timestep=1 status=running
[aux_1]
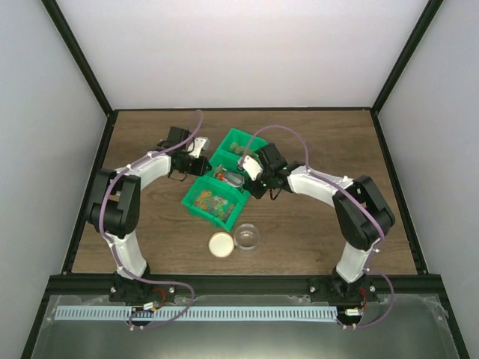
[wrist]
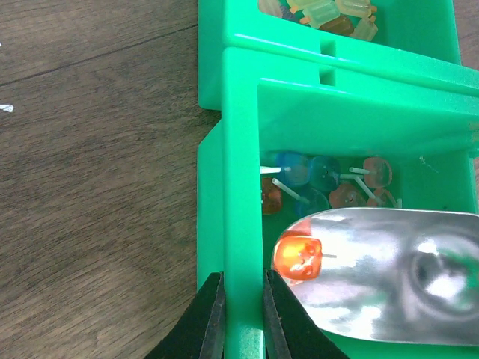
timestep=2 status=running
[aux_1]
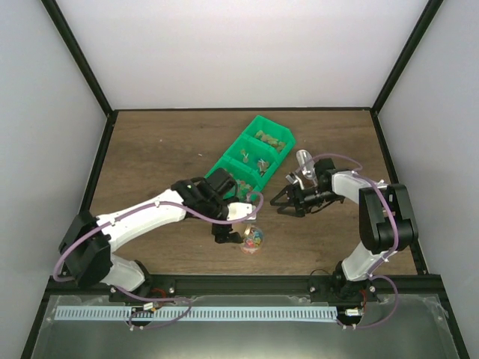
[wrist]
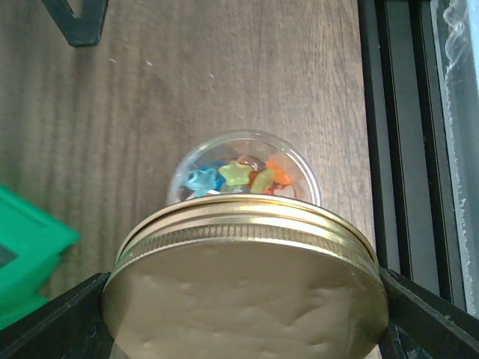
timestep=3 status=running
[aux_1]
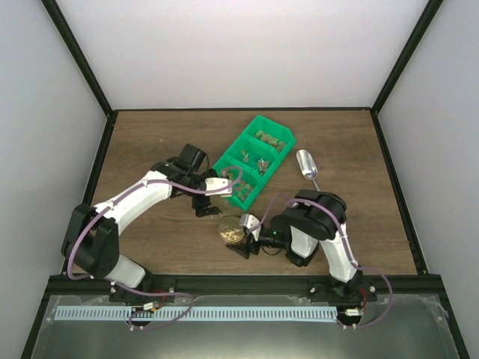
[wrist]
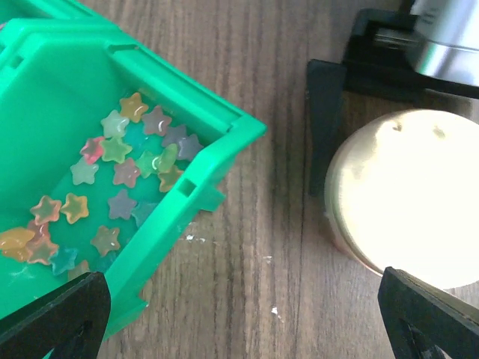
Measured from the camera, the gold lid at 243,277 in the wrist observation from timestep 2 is 6.8 centimeters away.
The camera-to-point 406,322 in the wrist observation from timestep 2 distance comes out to 7.5 centimeters.
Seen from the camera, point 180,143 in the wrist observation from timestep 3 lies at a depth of 20.7 centimeters.
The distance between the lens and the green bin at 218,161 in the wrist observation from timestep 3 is 13.5 centimeters.
